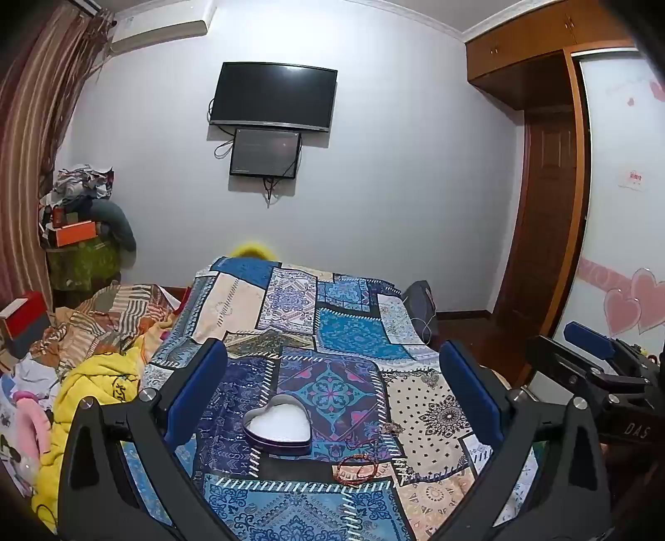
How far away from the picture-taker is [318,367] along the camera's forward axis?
0.47 metres

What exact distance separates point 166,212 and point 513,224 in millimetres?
2731

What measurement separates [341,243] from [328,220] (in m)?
0.17

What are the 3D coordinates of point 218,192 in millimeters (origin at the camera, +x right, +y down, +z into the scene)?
(-708, -469, 1415)

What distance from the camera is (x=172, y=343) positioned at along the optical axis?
49.4 centimetres

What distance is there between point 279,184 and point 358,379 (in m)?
1.31

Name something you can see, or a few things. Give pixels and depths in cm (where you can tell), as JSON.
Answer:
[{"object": "patterned bedspread", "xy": [432, 411], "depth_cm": 39.5}, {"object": "red beaded bracelet", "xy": [358, 468]}, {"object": "wardrobe", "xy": [548, 232], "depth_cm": 144.6}, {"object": "heart-shaped tin", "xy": [277, 424], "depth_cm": 30.9}]

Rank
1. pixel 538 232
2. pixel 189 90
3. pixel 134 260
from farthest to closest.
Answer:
pixel 538 232
pixel 134 260
pixel 189 90

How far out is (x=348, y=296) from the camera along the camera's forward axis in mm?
907

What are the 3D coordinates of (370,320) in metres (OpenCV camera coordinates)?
(0.125, 0.174, 0.843)

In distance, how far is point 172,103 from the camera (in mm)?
1153

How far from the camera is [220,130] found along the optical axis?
1.29m

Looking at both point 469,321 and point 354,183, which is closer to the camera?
point 354,183

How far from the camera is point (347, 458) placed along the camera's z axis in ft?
0.94

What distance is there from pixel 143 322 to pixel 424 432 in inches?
39.16

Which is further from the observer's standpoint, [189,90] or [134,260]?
[134,260]

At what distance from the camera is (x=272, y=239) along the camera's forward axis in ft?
5.17

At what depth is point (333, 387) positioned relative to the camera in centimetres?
41.7
